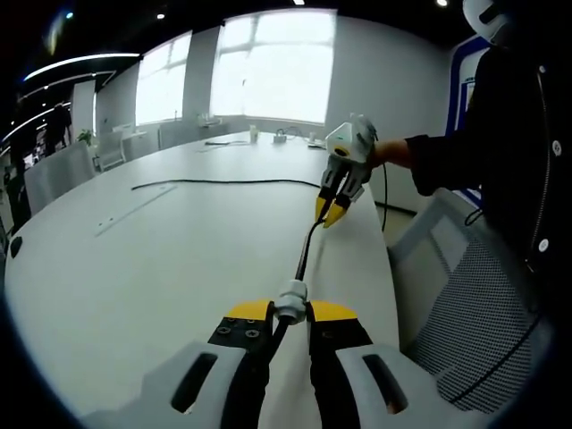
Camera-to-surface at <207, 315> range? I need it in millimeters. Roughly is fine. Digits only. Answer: 188
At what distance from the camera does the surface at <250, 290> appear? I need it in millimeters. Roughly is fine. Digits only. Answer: 233
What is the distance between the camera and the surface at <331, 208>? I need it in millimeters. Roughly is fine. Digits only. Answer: 329
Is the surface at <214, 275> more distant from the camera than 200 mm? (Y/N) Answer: Y
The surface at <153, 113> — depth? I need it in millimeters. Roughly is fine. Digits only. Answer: 2913
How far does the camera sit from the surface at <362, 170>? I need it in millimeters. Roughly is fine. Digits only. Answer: 307
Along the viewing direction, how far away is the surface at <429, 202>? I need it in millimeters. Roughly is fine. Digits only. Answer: 279
